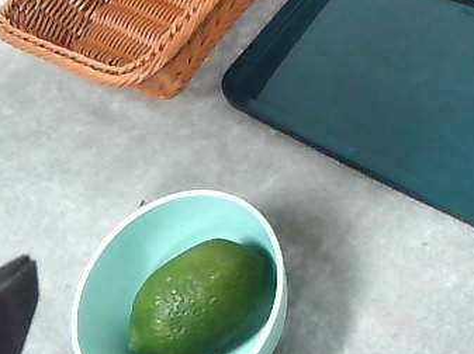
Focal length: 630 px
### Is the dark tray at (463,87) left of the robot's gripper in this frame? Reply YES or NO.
NO

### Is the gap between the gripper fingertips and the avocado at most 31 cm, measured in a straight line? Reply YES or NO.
YES

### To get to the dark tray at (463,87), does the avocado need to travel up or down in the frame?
Up

